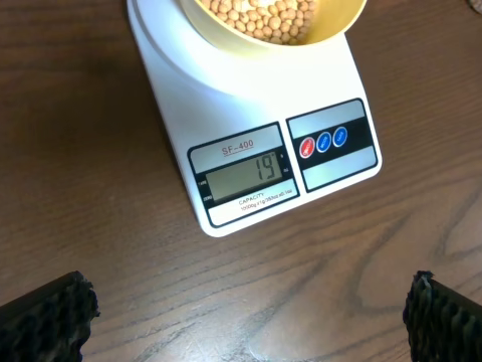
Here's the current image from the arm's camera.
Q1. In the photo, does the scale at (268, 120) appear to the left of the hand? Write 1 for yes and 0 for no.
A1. 0

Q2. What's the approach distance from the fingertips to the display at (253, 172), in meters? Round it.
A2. 0.13 m.

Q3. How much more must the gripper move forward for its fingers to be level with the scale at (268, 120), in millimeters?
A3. 151 mm.

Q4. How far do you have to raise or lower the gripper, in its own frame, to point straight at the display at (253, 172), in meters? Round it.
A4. Down 0.02 m.

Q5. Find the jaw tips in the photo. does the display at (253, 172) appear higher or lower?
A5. Higher.

